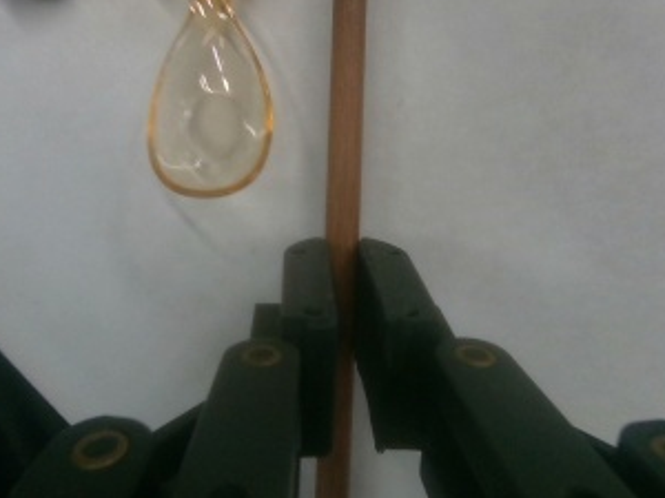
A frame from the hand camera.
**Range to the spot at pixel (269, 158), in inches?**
Roughly 4.5 in.

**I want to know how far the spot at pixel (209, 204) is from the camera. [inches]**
Roughly 4.5 in.

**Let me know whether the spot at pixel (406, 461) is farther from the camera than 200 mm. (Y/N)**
N.

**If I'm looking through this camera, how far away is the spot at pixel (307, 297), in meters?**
Roughly 0.077 m.

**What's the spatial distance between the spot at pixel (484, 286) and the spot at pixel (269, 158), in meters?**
Roughly 0.060 m.

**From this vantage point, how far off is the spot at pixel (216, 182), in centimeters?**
Roughly 11.5 cm.

